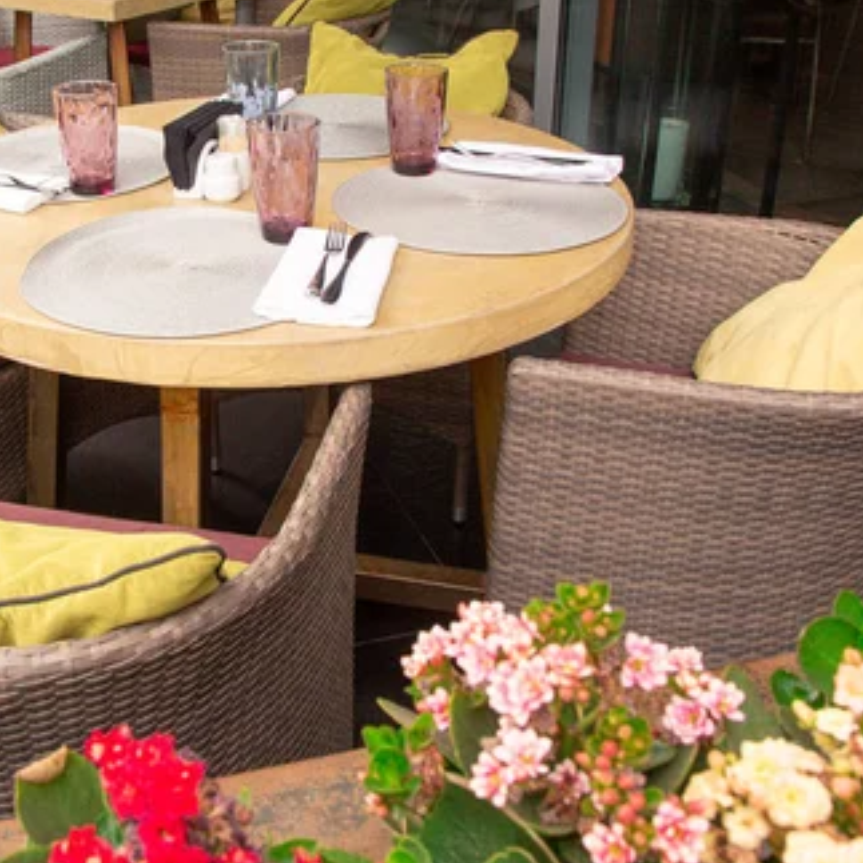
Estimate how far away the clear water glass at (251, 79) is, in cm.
211.9
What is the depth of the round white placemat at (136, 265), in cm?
158.4
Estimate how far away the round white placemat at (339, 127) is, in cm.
223.6
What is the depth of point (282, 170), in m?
1.633
